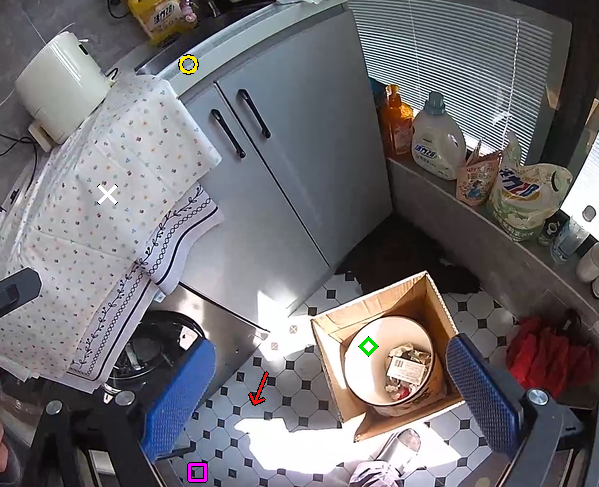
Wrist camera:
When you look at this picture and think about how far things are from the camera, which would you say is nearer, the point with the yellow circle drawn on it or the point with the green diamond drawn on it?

point with the yellow circle drawn on it

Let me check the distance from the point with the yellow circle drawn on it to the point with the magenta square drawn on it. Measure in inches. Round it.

54

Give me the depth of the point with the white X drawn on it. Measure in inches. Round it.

16

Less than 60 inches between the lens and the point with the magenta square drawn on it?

yes

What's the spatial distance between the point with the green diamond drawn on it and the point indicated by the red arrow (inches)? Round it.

21

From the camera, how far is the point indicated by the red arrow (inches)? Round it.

39

